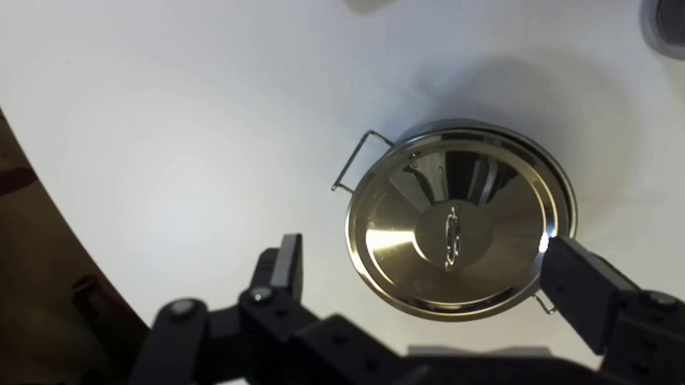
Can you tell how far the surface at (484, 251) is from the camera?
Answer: 0.211 m from the camera.
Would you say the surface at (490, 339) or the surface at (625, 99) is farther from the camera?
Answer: Probably the surface at (490, 339).
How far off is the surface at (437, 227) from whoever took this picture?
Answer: 0.211 m from the camera.
